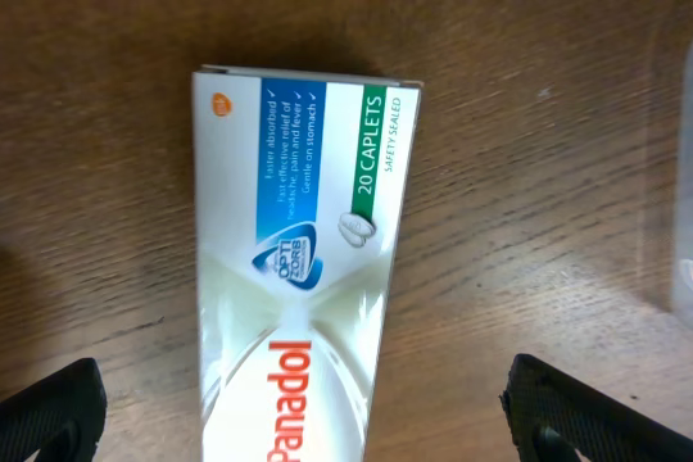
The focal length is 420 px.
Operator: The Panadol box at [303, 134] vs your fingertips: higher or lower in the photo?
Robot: higher
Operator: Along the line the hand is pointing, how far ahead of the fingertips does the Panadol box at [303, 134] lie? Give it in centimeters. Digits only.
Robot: 2.5
